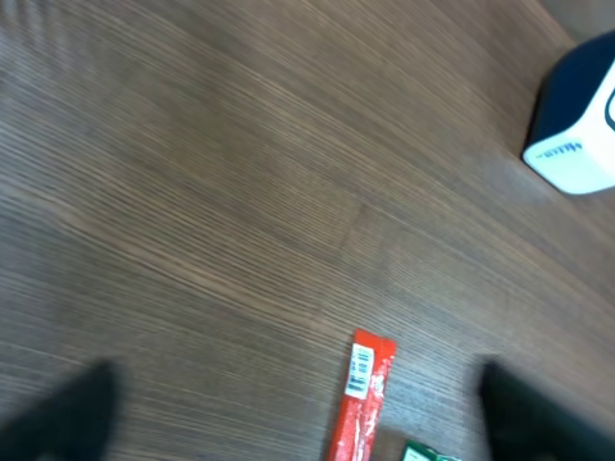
<question>Does point (560, 368) fall at a range of less than 30cm from the camera? Answer yes or no.</question>
<answer>no</answer>
<question>Compute the norm of the vector from point (578, 242) to point (213, 127).</question>
<answer>36.9cm</answer>
<question>Taking 40cm as the threshold, is point (238, 288) beyond it from the camera? Answer yes or no.</question>
<answer>no</answer>
<question>Is it the case that point (474, 77) is closer to the camera than point (213, 127)? Answer yes or no.</question>
<answer>no</answer>
<question>Could you work out the distance between point (238, 288) and point (474, 77)?</question>
<answer>27.2cm</answer>
<question>how far away is point (560, 368) from point (518, 250)</question>
<answer>11.9cm</answer>
